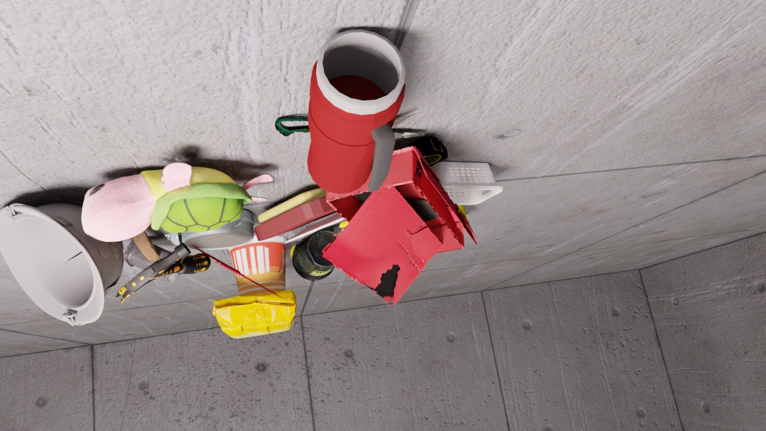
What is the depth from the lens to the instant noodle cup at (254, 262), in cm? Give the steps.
Edge pixels: (258, 241), (258, 294)
Real size across the line of sight ≈ 11.2 cm
Size in the image = 294 - 241 = 53 px
Focal length ≈ 550 px
Distance from the camera = focal length * real size / size in the image = 550 * 11.2 / 53 = 116.2 cm
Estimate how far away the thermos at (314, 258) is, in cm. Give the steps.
Edge pixels: (317, 231), (317, 280)
Real size across the line of sight ≈ 10.0 cm
Size in the image = 280 - 231 = 49 px
Distance from the camera = focal length * real size / size in the image = 550 * 10.0 / 49 = 112.2 cm
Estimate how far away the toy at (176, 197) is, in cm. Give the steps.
Edge pixels: (83, 203), (273, 180)
Real size across the line of sight ≈ 24.9 cm
Size in the image = sqrt((273 - 83)^2 + (203 - 180)^2) = 191 px
Distance from the camera = focal length * real size / size in the image = 550 * 24.9 / 191 = 71.7 cm
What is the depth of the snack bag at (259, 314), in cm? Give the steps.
Edge pixels: (212, 314), (296, 302)
Real size across the line of sight ≈ 17.4 cm
Size in the image = sqrt((296 - 212)^2 + (314 - 302)^2) = 85 px
Distance from the camera = focal length * real size / size in the image = 550 * 17.4 / 85 = 112.6 cm
